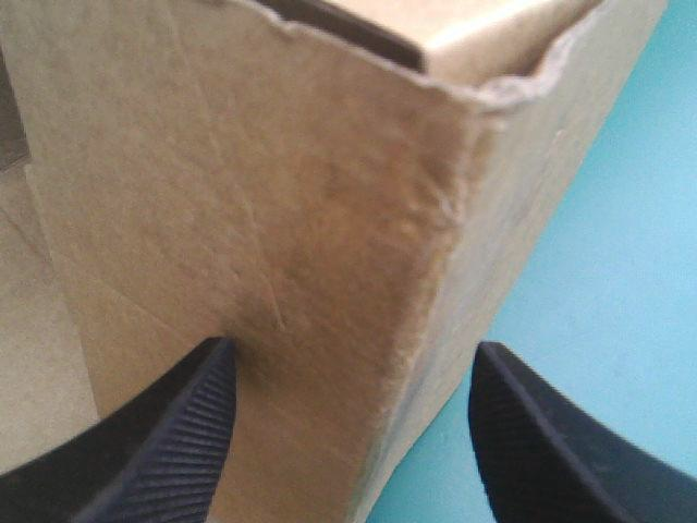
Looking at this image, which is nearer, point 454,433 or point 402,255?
point 402,255

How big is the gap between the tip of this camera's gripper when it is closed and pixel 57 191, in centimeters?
8.7

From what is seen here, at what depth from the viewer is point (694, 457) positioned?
220 mm

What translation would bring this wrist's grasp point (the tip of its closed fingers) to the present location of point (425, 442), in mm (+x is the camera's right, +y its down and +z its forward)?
(32, 55, 107)

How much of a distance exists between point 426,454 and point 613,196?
170 mm

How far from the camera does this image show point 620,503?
0.064m

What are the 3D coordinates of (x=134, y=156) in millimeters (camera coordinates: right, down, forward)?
(-43, -16, 108)

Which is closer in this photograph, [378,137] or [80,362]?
[378,137]

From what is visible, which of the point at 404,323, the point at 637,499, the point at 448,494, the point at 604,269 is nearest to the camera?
the point at 637,499

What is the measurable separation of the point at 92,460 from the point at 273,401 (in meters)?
0.058

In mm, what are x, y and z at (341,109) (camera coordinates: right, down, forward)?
(-1, -18, 75)

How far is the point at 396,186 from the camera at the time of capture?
0.076m

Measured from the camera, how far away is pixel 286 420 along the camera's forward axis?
0.128m

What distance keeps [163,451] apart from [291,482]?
0.074 meters

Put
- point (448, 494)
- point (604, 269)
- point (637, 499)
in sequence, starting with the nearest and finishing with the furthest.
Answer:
1. point (637, 499)
2. point (448, 494)
3. point (604, 269)

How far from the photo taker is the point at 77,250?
14.7 cm

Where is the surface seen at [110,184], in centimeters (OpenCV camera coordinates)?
(-5.2, -1.1, 11.9)

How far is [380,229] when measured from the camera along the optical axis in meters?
0.081

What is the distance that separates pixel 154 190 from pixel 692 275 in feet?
0.848

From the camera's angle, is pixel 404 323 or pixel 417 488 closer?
pixel 404 323

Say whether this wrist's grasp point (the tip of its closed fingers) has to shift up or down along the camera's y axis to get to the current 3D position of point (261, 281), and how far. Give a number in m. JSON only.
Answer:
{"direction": "up", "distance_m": 0.023}

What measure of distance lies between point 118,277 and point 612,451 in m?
0.118

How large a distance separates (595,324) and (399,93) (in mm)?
222

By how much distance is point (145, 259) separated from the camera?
0.418ft

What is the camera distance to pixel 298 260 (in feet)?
0.314

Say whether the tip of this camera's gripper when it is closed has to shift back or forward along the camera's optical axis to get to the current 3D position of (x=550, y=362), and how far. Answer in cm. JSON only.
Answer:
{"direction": "forward", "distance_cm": 12.1}

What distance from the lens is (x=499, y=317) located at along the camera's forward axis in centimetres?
25.6
